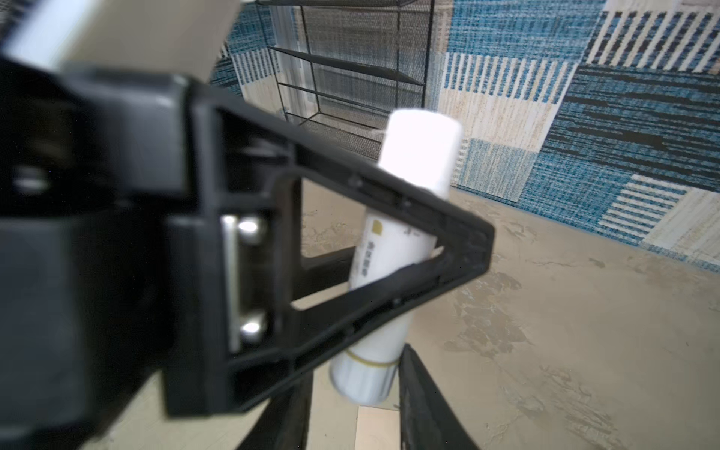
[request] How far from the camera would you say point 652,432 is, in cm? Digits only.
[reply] 27.2
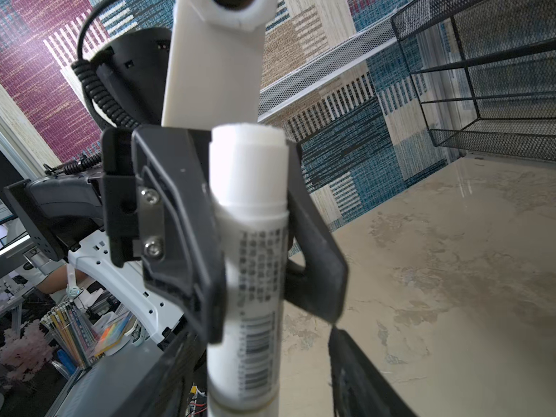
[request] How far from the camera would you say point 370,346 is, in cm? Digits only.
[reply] 37.6
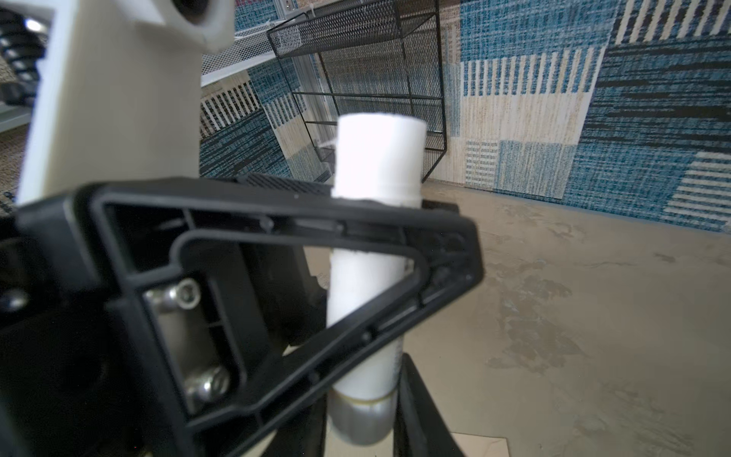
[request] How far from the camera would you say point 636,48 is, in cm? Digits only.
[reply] 36.0
